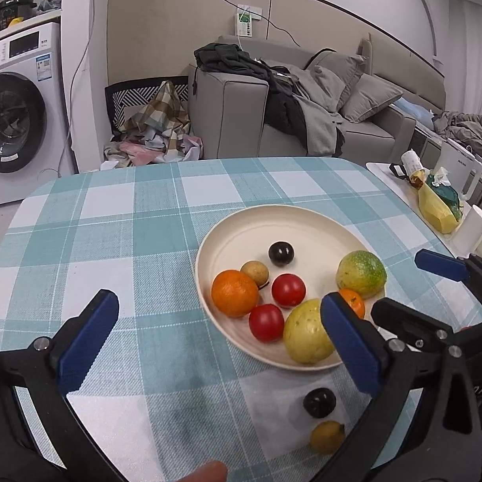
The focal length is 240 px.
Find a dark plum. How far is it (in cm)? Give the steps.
Location: (281, 254)
Edges: (270, 259), (292, 247)
Size in pixels = √((292 − 270)² + (259 − 247)²) = 25 px
Actual size ≈ 2.6 cm
Distance = focal length × actual size / size in pixels = 240 × 2.6 / 25 = 25.0 cm
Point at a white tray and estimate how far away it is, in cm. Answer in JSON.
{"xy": [383, 173], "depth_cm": 68.7}
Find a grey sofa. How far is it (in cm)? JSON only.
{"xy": [233, 114], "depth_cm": 85.3}
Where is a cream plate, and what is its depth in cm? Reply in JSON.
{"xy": [246, 222], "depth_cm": 27.9}
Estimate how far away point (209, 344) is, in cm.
18.4
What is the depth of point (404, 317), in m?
0.10
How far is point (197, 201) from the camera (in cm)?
32.8
